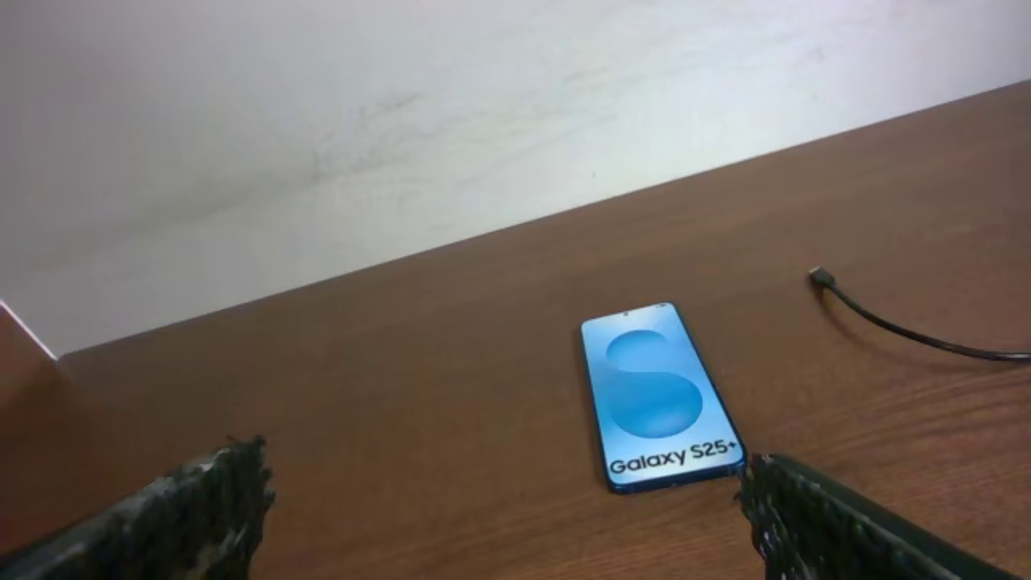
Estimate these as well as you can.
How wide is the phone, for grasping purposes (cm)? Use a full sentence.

The physical width of the phone comes out to 7.3 cm.

